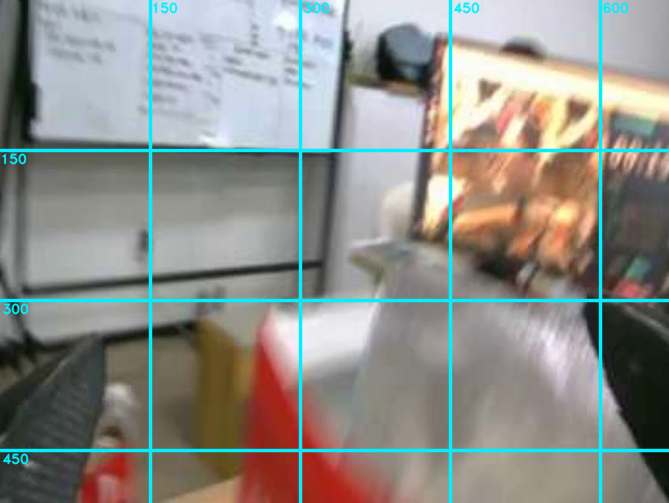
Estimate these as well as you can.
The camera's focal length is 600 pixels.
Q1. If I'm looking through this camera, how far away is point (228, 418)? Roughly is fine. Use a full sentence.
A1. Point (228, 418) lies at roughly 1.9 meters from the camera.

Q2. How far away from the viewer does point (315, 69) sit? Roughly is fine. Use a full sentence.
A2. Point (315, 69) appears at a camera distance of 2.8 meters.

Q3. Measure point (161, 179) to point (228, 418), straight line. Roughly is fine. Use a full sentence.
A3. Taking depth into account, point (161, 179) and point (228, 418) are 1.2 meters apart.

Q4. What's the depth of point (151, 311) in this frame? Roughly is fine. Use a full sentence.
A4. The camera's distance to point (151, 311) comes out to 2.9 meters.

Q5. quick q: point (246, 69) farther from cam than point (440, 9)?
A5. no

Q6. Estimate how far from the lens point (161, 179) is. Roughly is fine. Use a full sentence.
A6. Point (161, 179) is at a depth of 2.8 meters.

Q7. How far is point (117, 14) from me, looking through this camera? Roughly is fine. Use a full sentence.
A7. The photo places point (117, 14) at a depth of 2.3 meters.

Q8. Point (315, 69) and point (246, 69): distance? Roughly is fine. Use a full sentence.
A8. Going straight from point (315, 69) to point (246, 69) covers 0.3 meters.

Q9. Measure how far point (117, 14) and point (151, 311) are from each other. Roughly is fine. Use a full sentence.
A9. The Euclidean distance from point (117, 14) to point (151, 311) measures 1.1 meters.

